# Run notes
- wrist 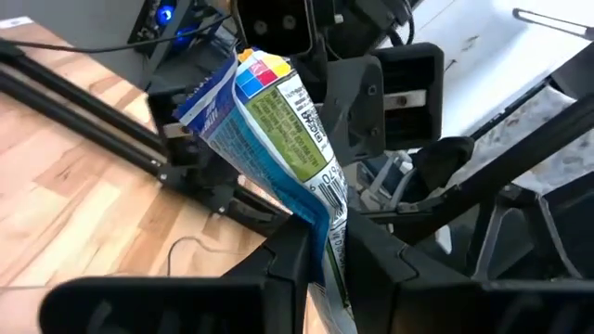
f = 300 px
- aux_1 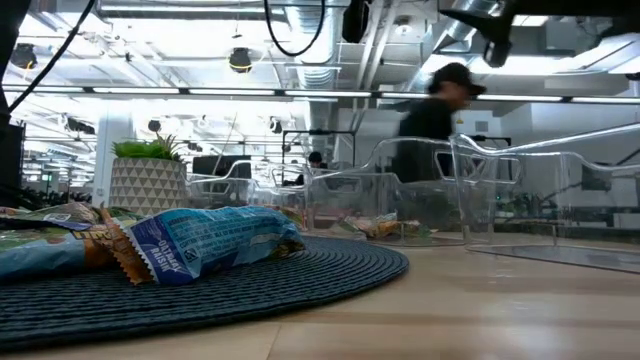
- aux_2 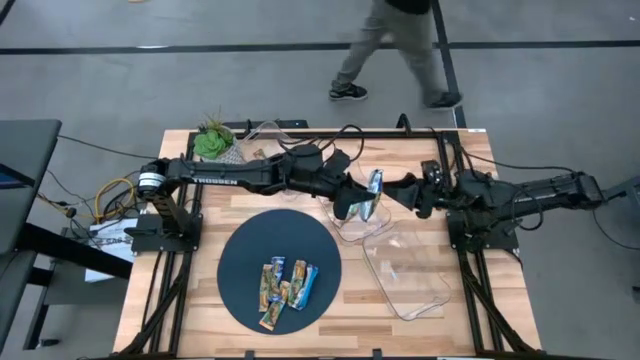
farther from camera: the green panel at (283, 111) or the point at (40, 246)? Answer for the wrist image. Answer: The farther one is the point at (40, 246).
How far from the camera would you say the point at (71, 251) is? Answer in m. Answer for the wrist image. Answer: I'd estimate 0.343 metres.
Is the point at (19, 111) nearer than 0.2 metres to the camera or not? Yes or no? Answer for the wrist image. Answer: no
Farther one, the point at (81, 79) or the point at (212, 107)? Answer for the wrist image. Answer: The point at (81, 79) is farther.
